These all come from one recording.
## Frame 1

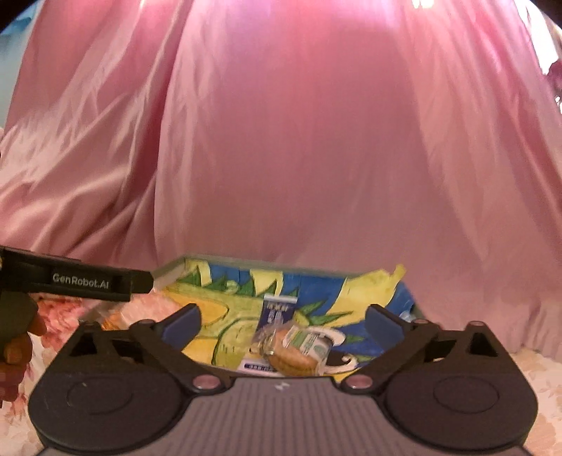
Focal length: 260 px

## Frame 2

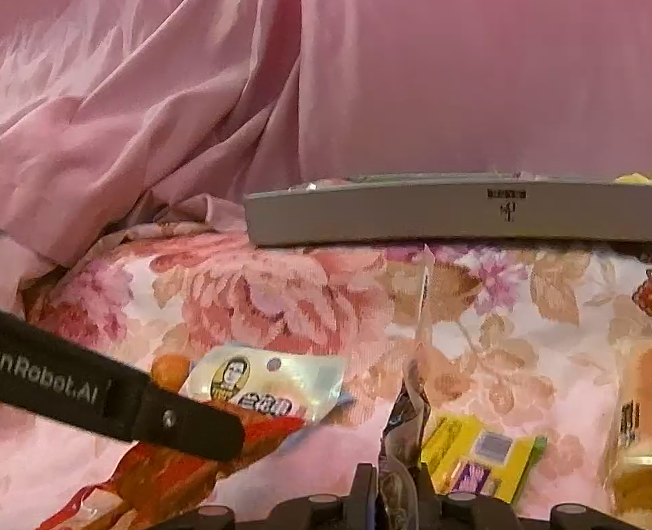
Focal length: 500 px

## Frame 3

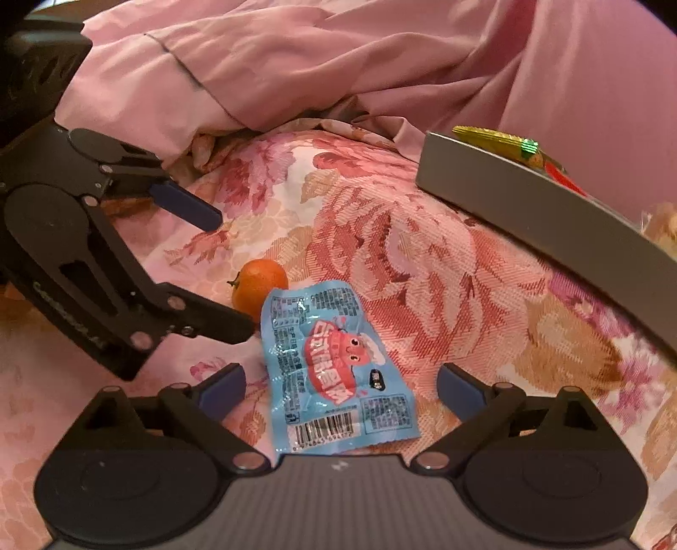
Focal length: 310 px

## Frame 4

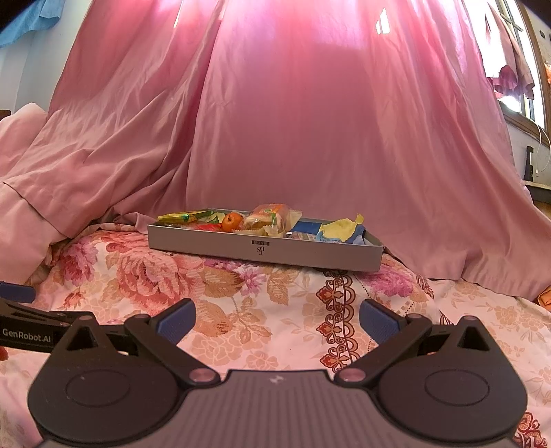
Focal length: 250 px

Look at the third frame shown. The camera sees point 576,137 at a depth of 0.25 m.
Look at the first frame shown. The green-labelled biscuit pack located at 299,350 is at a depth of 0.20 m.
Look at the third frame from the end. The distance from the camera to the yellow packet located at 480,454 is 0.20 m.
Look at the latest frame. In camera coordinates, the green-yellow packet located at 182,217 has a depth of 0.36 m.
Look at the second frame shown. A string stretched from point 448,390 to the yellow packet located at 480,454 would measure 0.07 m.
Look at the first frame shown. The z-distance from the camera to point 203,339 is 0.25 m.
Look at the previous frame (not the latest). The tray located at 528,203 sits 0.13 m from the camera.
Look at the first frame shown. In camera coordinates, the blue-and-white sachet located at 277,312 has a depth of 0.31 m.
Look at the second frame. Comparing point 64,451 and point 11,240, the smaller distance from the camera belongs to point 64,451.
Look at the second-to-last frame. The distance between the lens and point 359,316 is 0.16 m.
